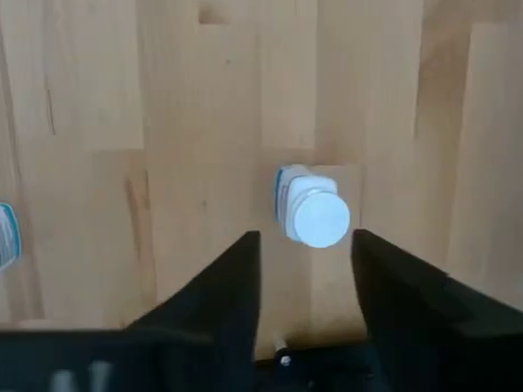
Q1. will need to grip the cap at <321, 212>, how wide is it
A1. 3.8 centimetres

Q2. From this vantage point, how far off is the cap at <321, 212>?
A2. 24.7 centimetres

